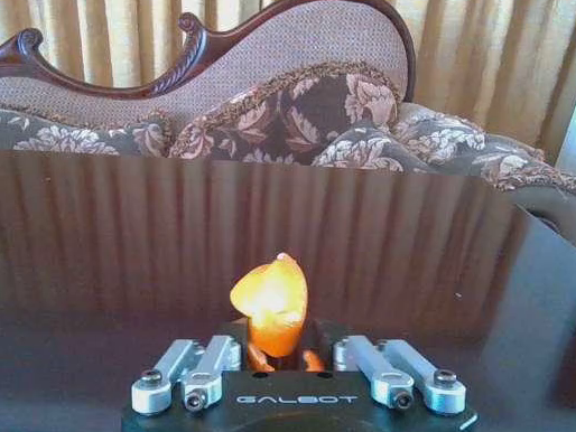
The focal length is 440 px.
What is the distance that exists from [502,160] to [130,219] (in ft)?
2.647

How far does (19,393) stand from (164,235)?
0.522ft

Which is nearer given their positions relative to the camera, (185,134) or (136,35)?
(185,134)

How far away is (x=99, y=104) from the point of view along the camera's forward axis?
1524 mm

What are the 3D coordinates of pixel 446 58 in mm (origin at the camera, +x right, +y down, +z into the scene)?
(733, -730, 2098)

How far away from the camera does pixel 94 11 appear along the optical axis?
1926 millimetres

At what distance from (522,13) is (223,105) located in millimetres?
1531

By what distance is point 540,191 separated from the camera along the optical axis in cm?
84.0

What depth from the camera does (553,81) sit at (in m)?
2.151

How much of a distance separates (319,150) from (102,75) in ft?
4.201

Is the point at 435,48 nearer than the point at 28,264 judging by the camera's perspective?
No

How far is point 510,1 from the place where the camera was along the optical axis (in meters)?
1.977

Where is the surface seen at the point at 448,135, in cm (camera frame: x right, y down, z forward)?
(40.9, -20.4, 114.8)

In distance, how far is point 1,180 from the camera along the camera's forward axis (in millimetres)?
386

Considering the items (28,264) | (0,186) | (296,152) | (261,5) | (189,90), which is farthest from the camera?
(261,5)

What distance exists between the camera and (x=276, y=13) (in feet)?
4.936

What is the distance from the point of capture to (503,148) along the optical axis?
3.232 ft
